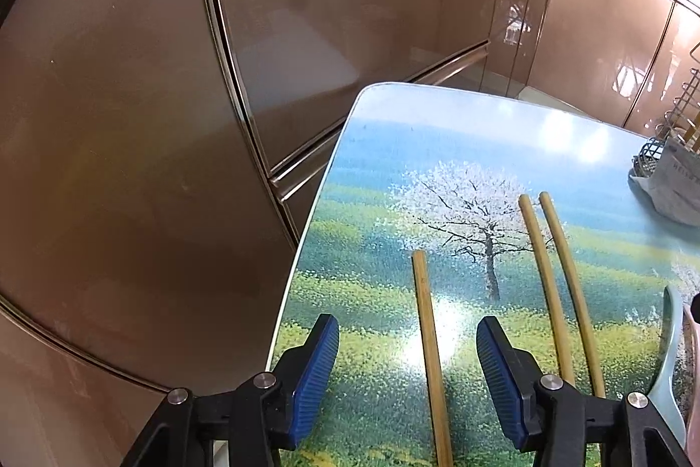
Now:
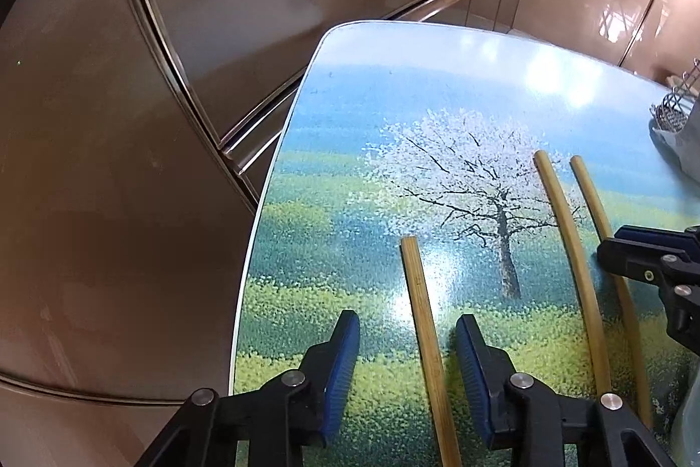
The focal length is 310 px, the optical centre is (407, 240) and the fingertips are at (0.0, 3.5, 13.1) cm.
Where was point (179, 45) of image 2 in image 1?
[245, 81]
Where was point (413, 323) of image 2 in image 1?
[417, 310]
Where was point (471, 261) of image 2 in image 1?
[463, 271]
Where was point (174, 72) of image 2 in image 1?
[240, 104]
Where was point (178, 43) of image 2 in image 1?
[244, 79]
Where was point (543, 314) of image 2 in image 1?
[517, 313]
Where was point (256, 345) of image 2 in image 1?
[297, 318]
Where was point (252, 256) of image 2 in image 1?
[300, 256]
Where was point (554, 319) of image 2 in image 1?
[526, 318]
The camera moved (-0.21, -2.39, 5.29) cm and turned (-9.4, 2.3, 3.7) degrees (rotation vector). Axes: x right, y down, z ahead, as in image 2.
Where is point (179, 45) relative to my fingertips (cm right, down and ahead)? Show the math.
In image 1: (245, 81)
Lens distortion: too large to triangulate
Depth by eye: about 12.5 cm
Right of the camera: about -14.3 cm
Down from the camera: about -12.3 cm
From the fingertips = (right, down, depth) - fingertips = (-14.3, -12.3, 12.5) - (0.0, 3.5, 13.1) = (-14.3, -15.8, -0.6) cm
Would the fingertips close on that exact spot? no
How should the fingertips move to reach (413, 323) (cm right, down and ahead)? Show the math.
In image 1: (417, 310)
Lens distortion: small
With the camera's turn undone = (417, 310) rotated by (9.4, -2.3, -3.7) degrees = (407, 258)
Parallax in y = 258 - 323 = -65 px
Pixels from centre = 258 - 240 = 18 px
Depth = (focal length * move down - pixels from centre * move ahead) / parallax = (310 * (-2.39) - 18 * 5.29) / (-65) = (-740.9 - 95.22) / (-65) = -836.12 / (-65) = 12.9 cm
Right of the camera = (x - centre x) * depth / focal length = (413 - 407) * 12.9 / 310 = 0.2 cm
Down from the camera = (y - centre y) * depth / focal length = (323 - 240) * 12.9 / 310 = 3.5 cm
From the fingertips = (right, down, depth) - fingertips = (0.2, 3.5, 12.9) - (0.0, 3.5, 13.1) = (0.2, 0.0, -0.2) cm
Would the fingertips close on that exact spot? yes
